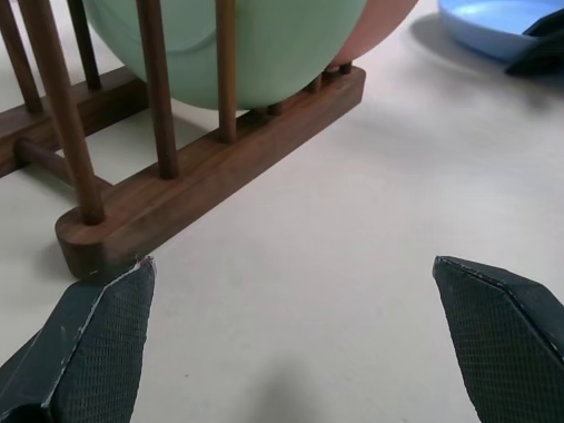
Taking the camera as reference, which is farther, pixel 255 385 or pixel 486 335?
pixel 255 385

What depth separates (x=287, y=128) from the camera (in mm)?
230

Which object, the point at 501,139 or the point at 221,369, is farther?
the point at 501,139

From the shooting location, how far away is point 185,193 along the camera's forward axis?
0.178 meters

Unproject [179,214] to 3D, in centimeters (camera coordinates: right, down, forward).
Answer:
(-4.2, 0.1, 17.9)

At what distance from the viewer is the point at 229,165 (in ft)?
0.649

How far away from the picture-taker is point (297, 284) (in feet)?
0.535

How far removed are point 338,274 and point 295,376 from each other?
0.157ft

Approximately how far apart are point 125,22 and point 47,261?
0.122 m

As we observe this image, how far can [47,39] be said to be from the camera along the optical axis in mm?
117

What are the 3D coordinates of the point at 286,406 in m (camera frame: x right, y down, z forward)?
(0.001, 0.057, 0.125)

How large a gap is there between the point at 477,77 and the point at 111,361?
0.336 meters

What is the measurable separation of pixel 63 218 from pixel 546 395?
5.96 inches

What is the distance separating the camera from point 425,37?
399mm

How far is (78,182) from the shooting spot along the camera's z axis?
145 millimetres

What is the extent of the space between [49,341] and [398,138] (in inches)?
8.92

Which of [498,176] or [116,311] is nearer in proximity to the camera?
[116,311]

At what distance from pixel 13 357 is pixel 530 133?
287mm

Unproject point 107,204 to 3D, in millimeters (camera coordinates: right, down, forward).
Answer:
(-66, -3, 164)

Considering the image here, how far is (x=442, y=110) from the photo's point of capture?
0.288 meters

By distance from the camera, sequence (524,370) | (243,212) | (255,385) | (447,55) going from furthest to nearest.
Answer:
(447,55) → (243,212) → (255,385) → (524,370)

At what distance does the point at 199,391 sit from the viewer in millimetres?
126

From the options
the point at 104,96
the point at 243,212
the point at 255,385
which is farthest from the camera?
the point at 104,96
